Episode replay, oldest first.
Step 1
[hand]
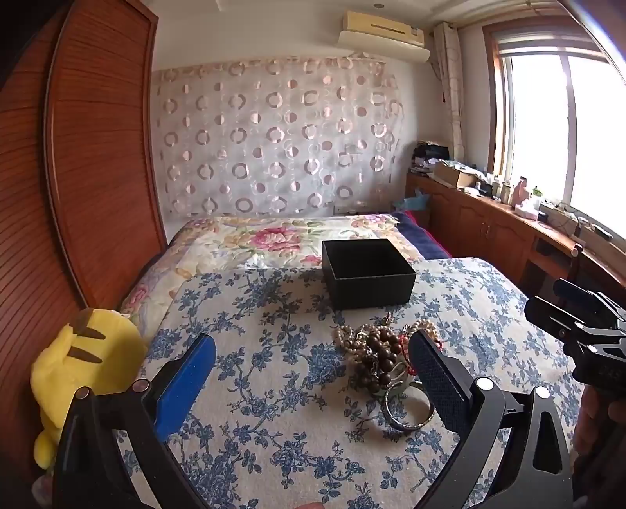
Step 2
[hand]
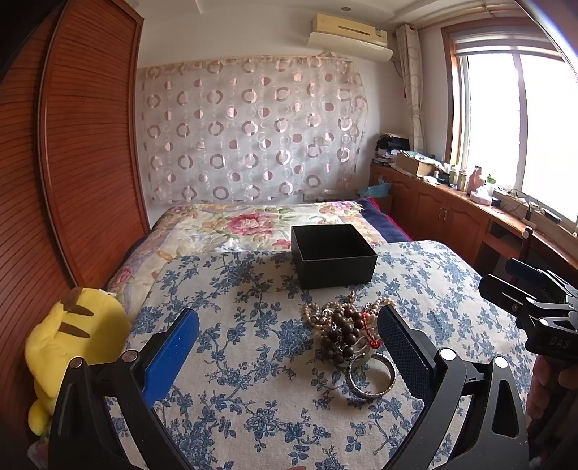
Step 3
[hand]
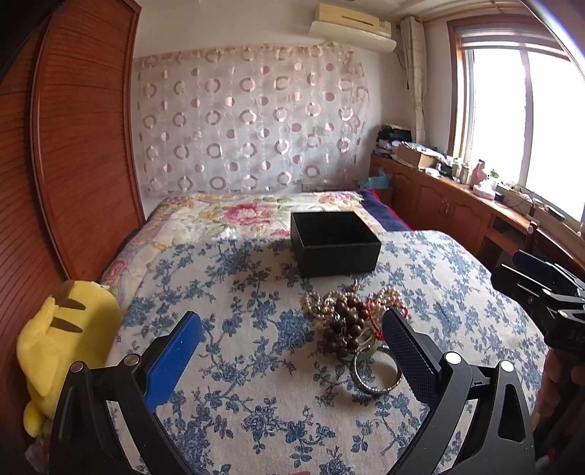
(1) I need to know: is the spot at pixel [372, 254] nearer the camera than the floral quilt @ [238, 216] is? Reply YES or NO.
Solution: YES.
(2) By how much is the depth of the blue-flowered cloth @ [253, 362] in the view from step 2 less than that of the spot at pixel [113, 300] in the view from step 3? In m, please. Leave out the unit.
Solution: 0.2
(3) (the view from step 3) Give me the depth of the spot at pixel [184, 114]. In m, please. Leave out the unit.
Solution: 1.6
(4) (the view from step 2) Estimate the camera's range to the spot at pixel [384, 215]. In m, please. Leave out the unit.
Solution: 1.4
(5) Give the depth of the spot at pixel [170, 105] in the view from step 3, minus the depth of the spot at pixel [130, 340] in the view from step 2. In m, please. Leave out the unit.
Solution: 1.3
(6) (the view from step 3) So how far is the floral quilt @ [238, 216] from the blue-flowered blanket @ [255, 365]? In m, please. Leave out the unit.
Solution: 1.1
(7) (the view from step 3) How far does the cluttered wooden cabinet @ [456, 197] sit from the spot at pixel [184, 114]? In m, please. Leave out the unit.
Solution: 2.3
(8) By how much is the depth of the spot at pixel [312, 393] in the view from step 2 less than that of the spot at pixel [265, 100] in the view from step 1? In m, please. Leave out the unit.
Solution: 1.5
